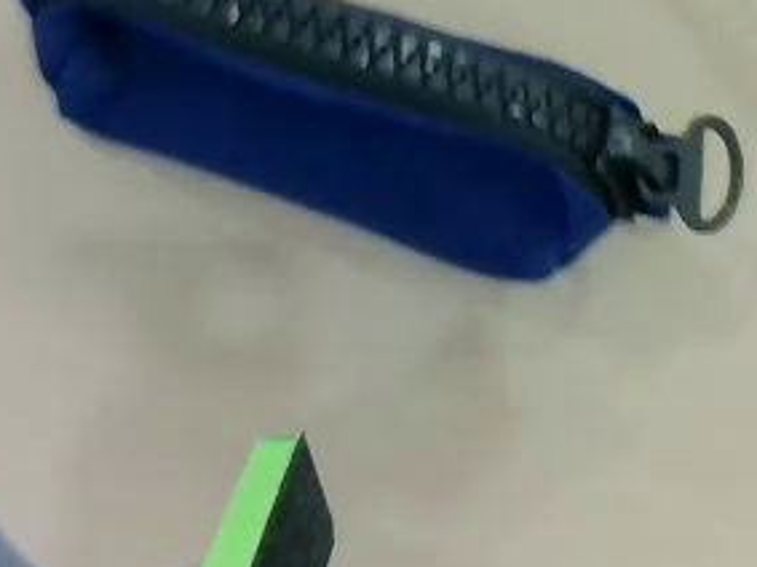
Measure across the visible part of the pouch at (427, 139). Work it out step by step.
True span ≈ 23.6 cm
Opposite edges: (30, 15), (714, 229)
Span in the image = √((714 − 30)² + (229 − 15)²) = 717 px
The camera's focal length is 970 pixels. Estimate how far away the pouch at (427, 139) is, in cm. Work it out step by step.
Distance from the camera = focal length × true span / span in the image = 970 × 23.6 / 717 = 31.9 cm
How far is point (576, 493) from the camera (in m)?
0.364
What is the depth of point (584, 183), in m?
0.286
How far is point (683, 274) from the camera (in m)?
0.381
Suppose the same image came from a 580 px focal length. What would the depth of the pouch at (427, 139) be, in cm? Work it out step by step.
Distance from the camera = focal length × true span / span in the image = 580 × 23.6 / 717 = 19.1 cm
